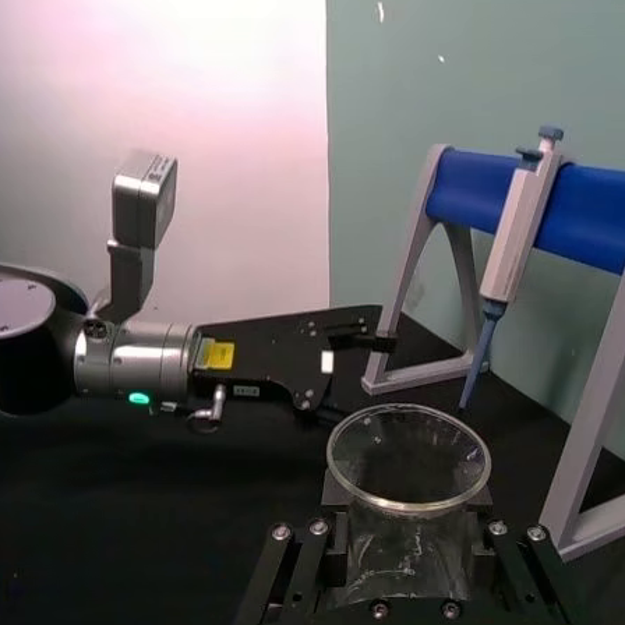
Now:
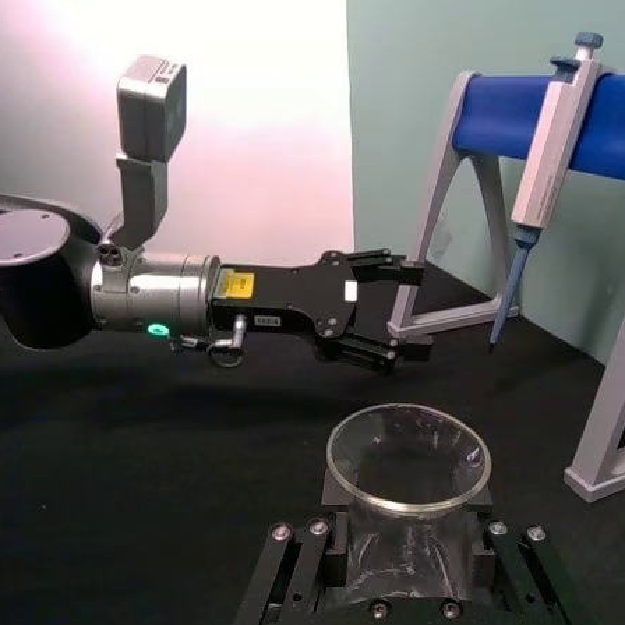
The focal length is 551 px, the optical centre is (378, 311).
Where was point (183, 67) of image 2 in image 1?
[175, 161]
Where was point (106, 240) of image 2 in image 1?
[92, 315]
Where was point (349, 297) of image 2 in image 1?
[325, 368]
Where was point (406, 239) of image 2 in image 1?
[381, 293]
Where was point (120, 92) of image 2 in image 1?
[116, 188]
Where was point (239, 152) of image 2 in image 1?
[218, 201]
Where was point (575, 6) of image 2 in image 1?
[540, 90]
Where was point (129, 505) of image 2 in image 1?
[102, 573]
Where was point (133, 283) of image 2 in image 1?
[116, 354]
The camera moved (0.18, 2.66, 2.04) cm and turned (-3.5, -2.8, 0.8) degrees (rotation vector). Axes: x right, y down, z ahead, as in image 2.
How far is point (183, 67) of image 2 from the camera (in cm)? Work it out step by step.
In image 1: (175, 161)
Lens distortion: small
With the camera's turn undone = (175, 161) rotated by (3.5, 2.8, -0.8) degrees = (199, 130)
Parallax in y = 130 - 67 = 63 px
Pixels from centre = 130 - 311 = -181 px
Depth = (focal length × move down - pixels from centre × move ahead) / parallax = (551 × 2.66 - (-181) × 2.04) / 63 = (1465.66 - (-369.24)) / 63 = 1834.9 / 63 = 29.1 cm
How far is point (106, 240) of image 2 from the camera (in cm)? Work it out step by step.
In image 1: (92, 315)
Lens distortion: small
With the camera's turn undone = (92, 315) rotated by (3.5, 2.8, -0.8) degrees = (125, 285)
Parallax in y = 285 - 240 = 45 px
Pixels from centre = 285 - 311 = -26 px
Depth = (focal length × move down - pixels from centre × move ahead) / parallax = (551 × 2.66 - (-26) × 2.04) / 45 = (1465.66 - (-53.04)) / 45 = 1518.7 / 45 = 33.7 cm
